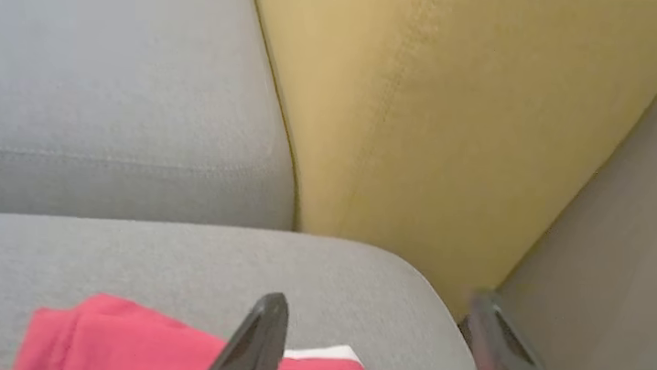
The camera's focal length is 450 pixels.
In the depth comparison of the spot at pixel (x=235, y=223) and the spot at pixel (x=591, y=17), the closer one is the spot at pixel (x=591, y=17).
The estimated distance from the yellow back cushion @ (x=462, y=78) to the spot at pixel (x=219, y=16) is 0.457m.
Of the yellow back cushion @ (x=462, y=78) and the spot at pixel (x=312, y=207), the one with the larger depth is the spot at pixel (x=312, y=207).
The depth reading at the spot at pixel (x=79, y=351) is 0.190m.
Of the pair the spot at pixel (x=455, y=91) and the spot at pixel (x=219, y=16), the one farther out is the spot at pixel (x=219, y=16).
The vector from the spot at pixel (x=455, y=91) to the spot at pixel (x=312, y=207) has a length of 0.207m.
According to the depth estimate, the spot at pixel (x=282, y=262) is 0.370m from the camera.
